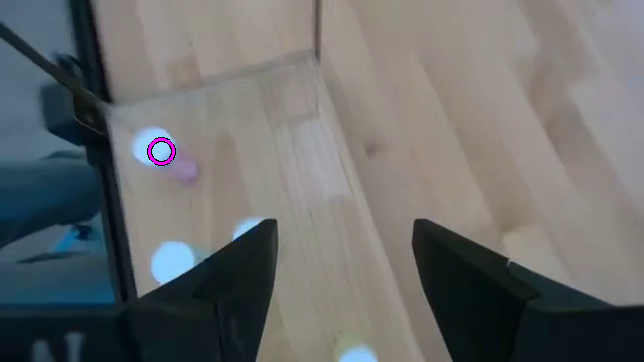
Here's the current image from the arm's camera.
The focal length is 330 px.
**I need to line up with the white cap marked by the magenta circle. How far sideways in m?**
0.118 meters left

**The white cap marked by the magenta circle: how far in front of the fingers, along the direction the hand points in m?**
0.115 meters

